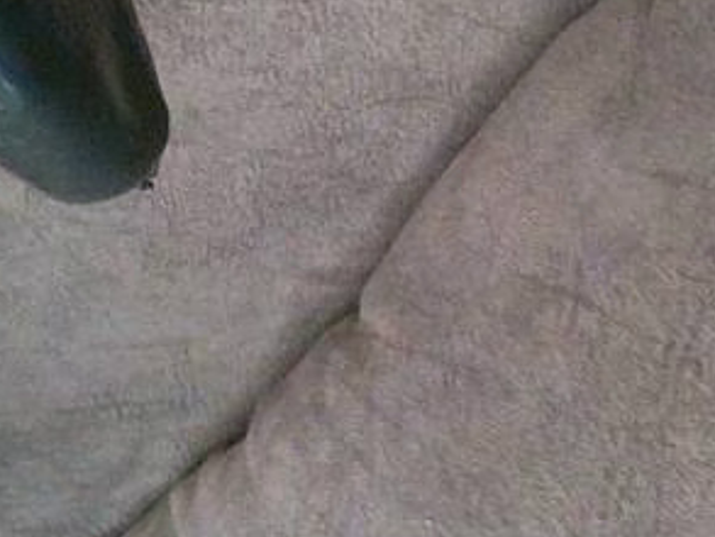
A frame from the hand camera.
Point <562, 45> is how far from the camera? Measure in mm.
200 mm, roughly.
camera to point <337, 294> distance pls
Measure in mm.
268 mm or so.
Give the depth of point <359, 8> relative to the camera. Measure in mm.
Approximately 215 mm.
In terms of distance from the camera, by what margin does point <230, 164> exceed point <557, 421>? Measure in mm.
Close to 58 mm.
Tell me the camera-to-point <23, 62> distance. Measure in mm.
The camera is 72 mm from point <23, 62>.
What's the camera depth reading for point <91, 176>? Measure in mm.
That's 92 mm.
